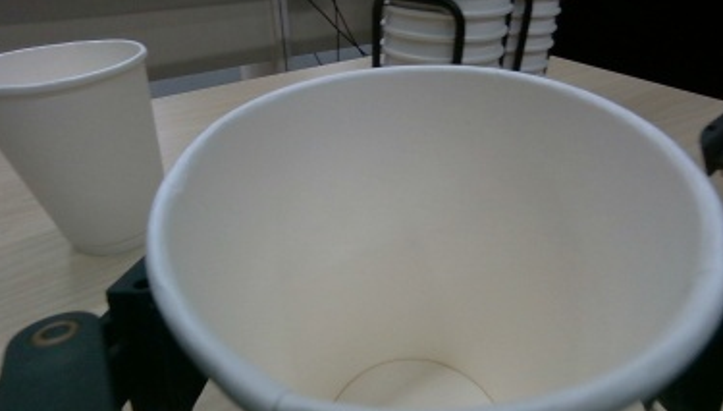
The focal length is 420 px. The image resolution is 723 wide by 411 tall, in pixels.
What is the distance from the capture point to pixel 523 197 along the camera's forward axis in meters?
0.105

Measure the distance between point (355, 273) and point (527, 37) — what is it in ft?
0.935

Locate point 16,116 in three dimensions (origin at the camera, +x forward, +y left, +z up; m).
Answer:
(0.191, 0.157, 0.040)

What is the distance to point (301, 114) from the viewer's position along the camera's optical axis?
0.101 m

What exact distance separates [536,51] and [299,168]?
12.33 inches

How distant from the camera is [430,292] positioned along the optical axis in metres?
0.145

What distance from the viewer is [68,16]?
128.6 cm

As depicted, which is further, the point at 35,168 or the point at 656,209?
the point at 35,168

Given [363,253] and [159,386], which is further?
[363,253]

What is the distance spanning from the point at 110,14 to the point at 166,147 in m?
1.289

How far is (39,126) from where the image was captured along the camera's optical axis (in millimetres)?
196

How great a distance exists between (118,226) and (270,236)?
0.628 feet

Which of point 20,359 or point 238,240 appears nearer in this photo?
point 20,359

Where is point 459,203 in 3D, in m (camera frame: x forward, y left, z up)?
(0.122, -0.029, 0.001)

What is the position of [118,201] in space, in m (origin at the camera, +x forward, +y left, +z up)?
(0.240, 0.138, 0.002)

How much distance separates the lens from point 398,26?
272 mm

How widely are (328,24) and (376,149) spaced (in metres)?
1.857

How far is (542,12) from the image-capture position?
32.1 centimetres

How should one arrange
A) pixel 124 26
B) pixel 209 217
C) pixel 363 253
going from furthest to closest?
pixel 124 26, pixel 363 253, pixel 209 217

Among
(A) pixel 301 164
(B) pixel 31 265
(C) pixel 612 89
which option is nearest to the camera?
(A) pixel 301 164

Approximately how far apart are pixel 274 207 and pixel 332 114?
0.027 meters

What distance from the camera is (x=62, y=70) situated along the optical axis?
0.250 metres

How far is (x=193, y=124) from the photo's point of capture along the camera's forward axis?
41.6 cm
